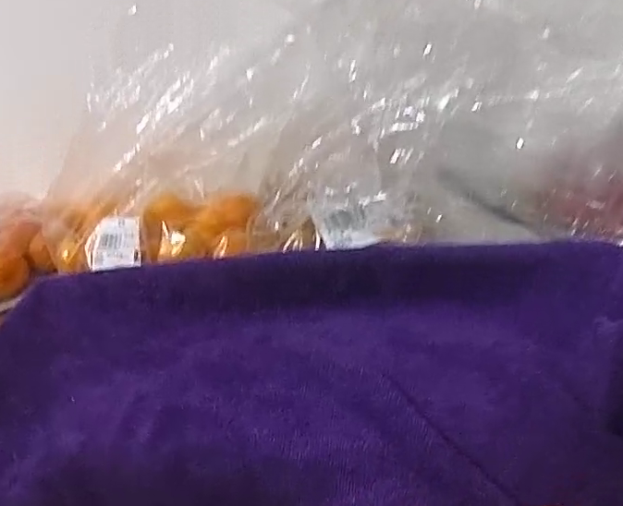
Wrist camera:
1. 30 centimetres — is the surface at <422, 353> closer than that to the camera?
Yep
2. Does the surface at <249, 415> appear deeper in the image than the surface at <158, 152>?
Nope
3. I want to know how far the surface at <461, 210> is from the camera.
29.3 centimetres
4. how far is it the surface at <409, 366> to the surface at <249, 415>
7.3 centimetres
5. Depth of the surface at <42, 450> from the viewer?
23.2 centimetres
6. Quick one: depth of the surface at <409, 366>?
24.1 centimetres
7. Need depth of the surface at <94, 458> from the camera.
22.3 centimetres
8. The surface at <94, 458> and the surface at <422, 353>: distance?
15.3 centimetres
